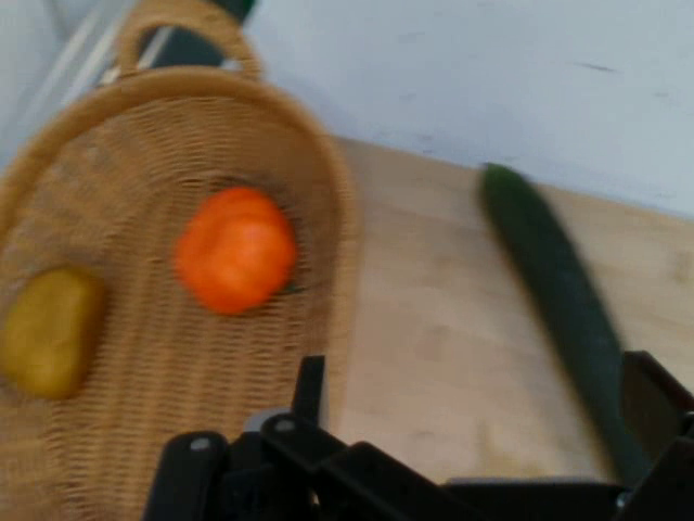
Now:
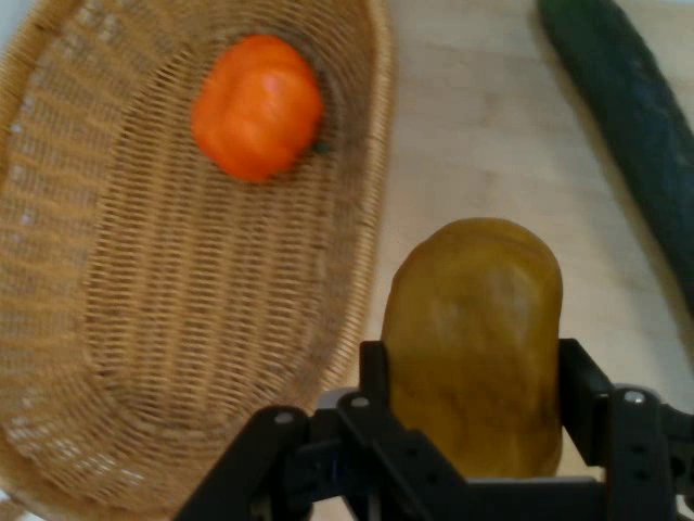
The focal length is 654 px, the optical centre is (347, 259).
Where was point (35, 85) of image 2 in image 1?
[28, 204]
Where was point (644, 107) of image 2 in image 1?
[570, 289]
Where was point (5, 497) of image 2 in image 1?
out of view
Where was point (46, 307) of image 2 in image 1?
[13, 417]
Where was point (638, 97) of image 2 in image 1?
[565, 280]
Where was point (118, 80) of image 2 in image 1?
[106, 204]
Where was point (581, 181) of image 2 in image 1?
[516, 342]
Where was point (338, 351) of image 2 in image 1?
hidden
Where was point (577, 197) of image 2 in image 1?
[512, 355]
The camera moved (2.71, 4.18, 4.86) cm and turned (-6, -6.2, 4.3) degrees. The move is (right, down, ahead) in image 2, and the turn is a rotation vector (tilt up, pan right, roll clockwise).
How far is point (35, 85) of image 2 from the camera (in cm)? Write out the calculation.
Match in image 1: (28, 204)
Lens distortion: small
With the camera's turn undone = (28, 204) rotated by (6, 6.2, -4.3) degrees = (103, 159)
Disparity in y = 159 − 85 = 74 px
Pixels from centre = 159 − 259 = -100 px
Depth = (focal length × move down − pixels from centre × move ahead) / disparity = (654 × 4.18 − (-100) × 4.86) / 74 = (2733.72 − (-486)) / 74 = 3219.72 / 74 = 43.5 cm
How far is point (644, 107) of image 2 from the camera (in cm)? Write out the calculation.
Match in image 1: (570, 289)
Lens distortion: small
With the camera's turn undone = (570, 289) rotated by (6, 6.2, -4.3) degrees = (652, 200)
Disparity in y = 200 − 107 = 93 px
Pixels from centre = 200 − 259 = -59 px
Depth = (focal length × move down − pixels from centre × move ahead) / disparity = (654 × 4.18 − (-59) × 4.86) / 93 = (2733.72 − (-286.74)) / 93 = 3020.46 / 93 = 32.5 cm
